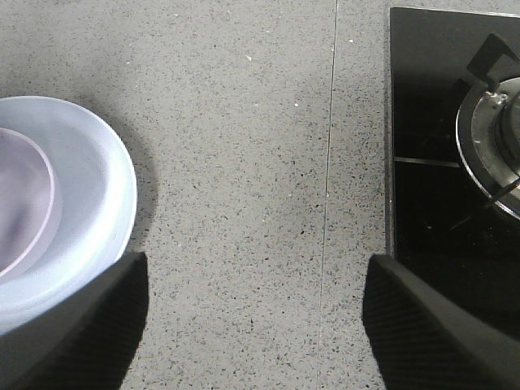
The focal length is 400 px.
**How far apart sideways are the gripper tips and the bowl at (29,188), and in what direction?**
199 mm to the left.

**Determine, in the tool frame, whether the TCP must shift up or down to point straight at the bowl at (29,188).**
Down.

